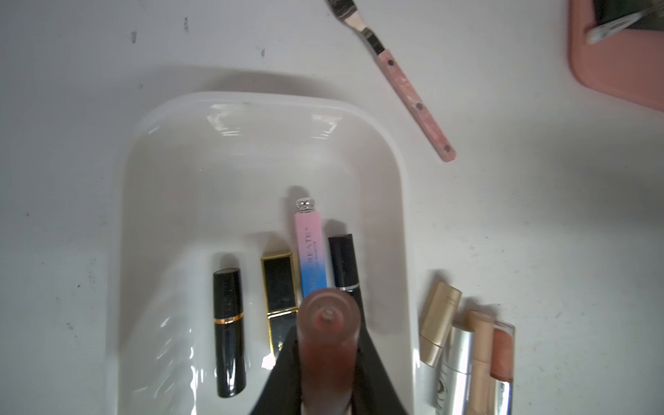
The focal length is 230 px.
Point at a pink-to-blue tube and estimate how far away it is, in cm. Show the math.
Location: (310, 252)
Opposite edges: (297, 248), (323, 245)
Apparent size = sqrt((323 - 297)**2 + (248 - 245)**2) = 26 px
Actual size ~ 2.0 cm
Distance from the camera = focal length * actual size / apparent size = 230 * 2.0 / 26 = 17.7 cm
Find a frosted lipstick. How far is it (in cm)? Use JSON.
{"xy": [329, 333], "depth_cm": 6.5}
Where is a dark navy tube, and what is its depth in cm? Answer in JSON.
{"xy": [344, 261], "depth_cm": 18.1}
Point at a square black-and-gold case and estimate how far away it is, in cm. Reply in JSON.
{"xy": [278, 283], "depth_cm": 16.5}
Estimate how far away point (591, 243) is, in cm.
25.8
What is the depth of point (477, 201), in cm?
23.3
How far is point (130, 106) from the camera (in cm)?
17.9
